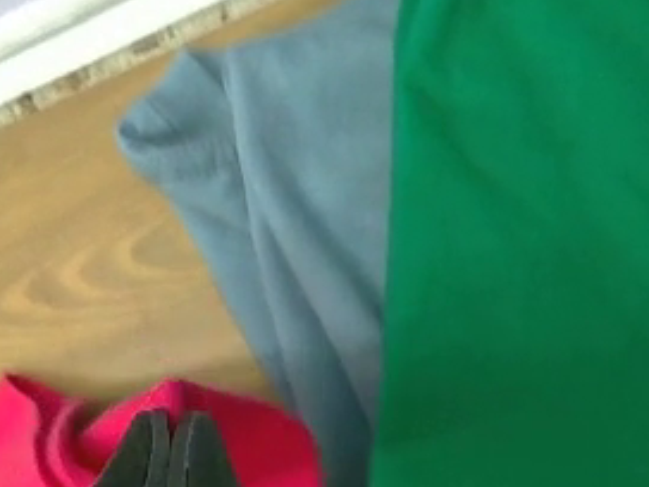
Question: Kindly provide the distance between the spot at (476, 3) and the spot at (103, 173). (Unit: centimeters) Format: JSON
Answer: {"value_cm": 14}

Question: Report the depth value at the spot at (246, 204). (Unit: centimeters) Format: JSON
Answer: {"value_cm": 26}

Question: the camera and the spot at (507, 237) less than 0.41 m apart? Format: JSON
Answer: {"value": true}

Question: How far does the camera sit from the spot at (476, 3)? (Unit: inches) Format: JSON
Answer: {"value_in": 9}

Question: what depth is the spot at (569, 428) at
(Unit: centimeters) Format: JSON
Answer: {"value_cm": 19}

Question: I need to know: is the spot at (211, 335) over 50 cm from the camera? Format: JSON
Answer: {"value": false}

